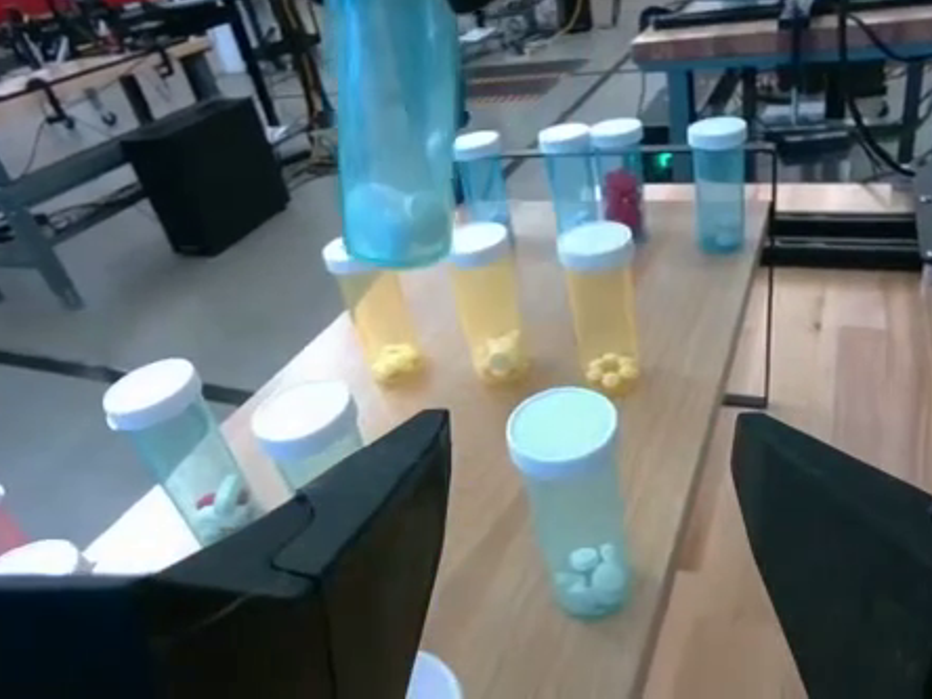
Operator: From the camera's view, which way would the white cap seen at x=154, y=393 have to be slid to move it toward the gripper, left or right?
Robot: right
Operator: Which sideways error, left or right from the camera's view, does the gripper have when the white cap seen at x=154, y=393 is the reference?
Robot: right
